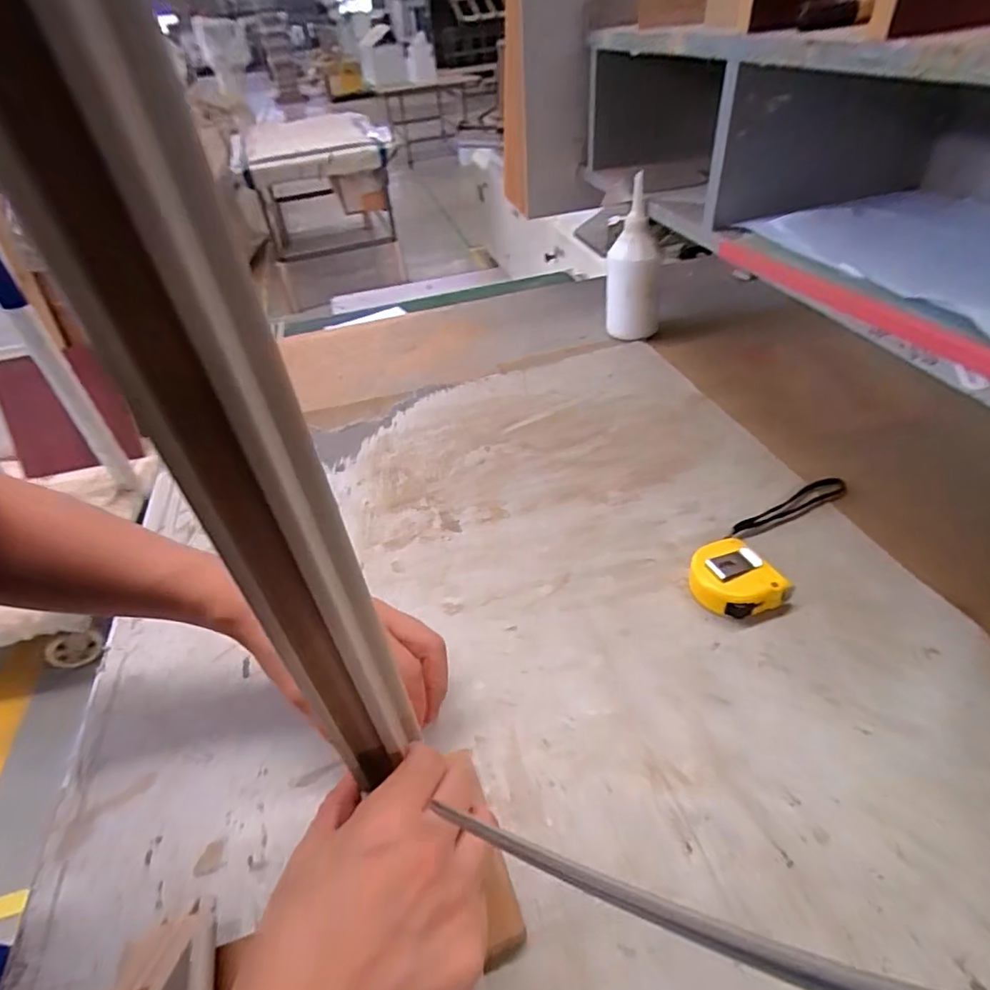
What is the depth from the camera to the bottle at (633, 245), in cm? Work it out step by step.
Opposite edges: (634, 175), (634, 341)
Real size across the view ≈ 22.5 cm
Apparent size = 341 − 175 = 166 px
Focal length ≈ 570 px
Depth = focal length × real size / apparent size = 570 × 22.5 / 166 = 77.3 cm
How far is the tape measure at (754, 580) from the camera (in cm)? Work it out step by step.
Opposite edges: (690, 591), (846, 488)
Real size across the view ≈ 15.5 cm
Apparent size = √((846 − 690)² + (591 − 488)²) = 187 px
Depth = focal length × real size / apparent size = 570 × 15.5 / 187 = 47.2 cm
